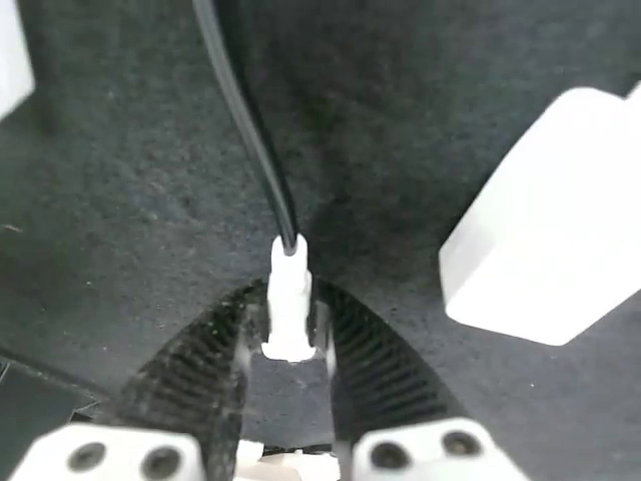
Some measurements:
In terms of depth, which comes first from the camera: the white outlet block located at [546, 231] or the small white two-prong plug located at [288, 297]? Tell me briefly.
the white outlet block

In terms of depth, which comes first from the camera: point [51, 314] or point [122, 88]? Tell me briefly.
point [122, 88]

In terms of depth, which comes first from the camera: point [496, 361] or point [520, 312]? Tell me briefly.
point [520, 312]

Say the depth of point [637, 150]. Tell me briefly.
It's about 7.1 cm away.

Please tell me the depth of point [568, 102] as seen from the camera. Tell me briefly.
I'd estimate 8.1 cm.

